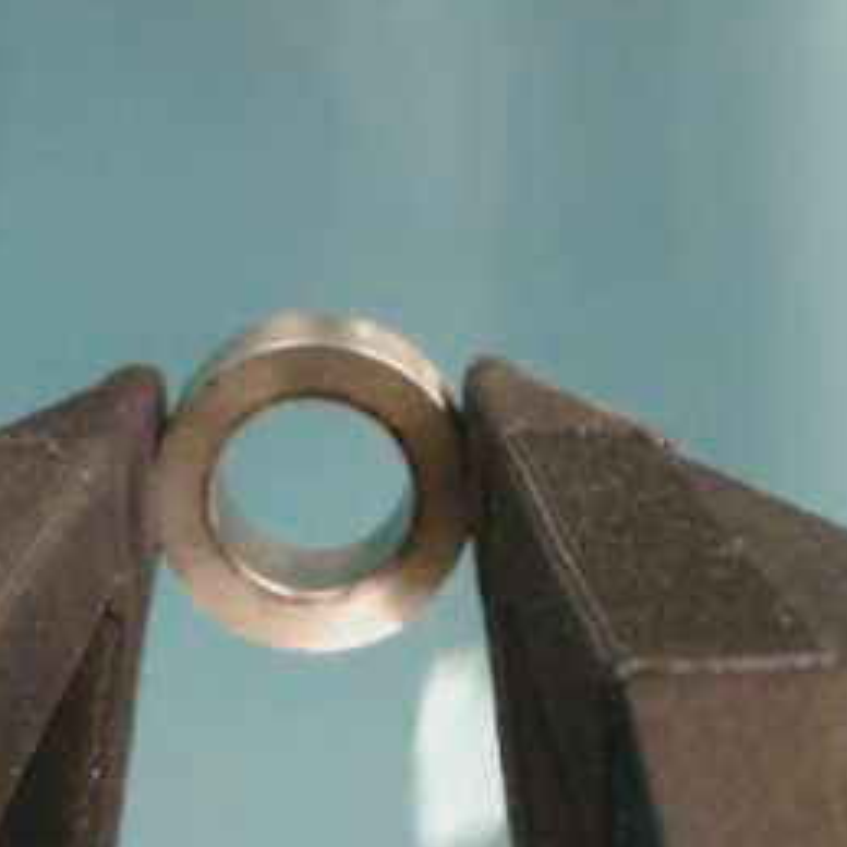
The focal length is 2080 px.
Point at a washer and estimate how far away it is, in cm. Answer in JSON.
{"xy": [309, 596], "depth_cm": 16.2}
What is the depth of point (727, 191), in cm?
23.0
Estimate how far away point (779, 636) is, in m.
0.089
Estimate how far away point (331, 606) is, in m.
0.163
